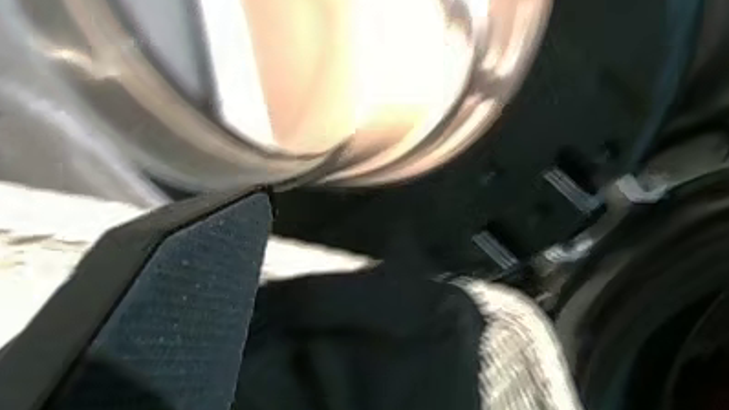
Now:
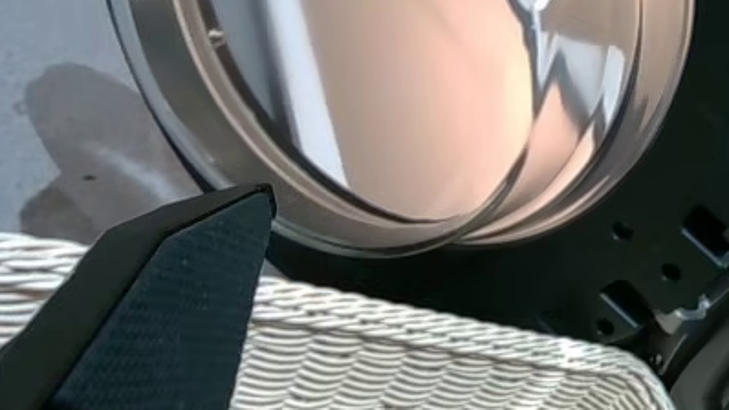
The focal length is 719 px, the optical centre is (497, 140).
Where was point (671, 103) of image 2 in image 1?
[539, 46]
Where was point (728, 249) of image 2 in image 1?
[596, 191]
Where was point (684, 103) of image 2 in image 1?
[547, 45]
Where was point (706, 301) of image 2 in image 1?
[587, 241]
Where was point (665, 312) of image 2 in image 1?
[539, 253]
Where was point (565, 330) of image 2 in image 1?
[448, 268]
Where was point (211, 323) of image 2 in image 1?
on the gripper
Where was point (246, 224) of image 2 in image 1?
on the gripper
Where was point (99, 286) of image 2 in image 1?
on the gripper
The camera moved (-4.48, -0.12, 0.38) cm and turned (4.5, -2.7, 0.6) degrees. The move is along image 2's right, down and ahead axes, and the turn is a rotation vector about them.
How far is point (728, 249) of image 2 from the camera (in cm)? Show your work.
Match in image 1: (596, 191)
Lens distortion: small
With the camera's turn undone = (596, 191) rotated by (-4.5, 2.7, -0.6) degrees = (633, 248)
Shift in x = 633 - 728 = -95 px
Pixels from centre = 633 - 497 = 136 px
Depth = (focal length * move right - pixels from centre * move ahead) / shift = (719 * (-4.48) - 136 * 0.38) / (-95) = (-3221.12 - 51.68) / (-95) = -3272.8 / (-95) = 34.5 cm
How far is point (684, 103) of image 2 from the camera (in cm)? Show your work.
Match in image 1: (547, 45)
Lens distortion: small
With the camera's turn undone = (547, 45) rotated by (-4.5, 2.7, -0.6) degrees = (580, 101)
Shift in x = 580 - 684 = -104 px
Pixels from centre = 580 - 497 = 83 px
Depth = (focal length * move right - pixels from centre * move ahead) / shift = (719 * (-4.48) - 83 * 0.38) / (-104) = (-3221.12 - 31.54) / (-104) = -3252.66 / (-104) = 31.3 cm
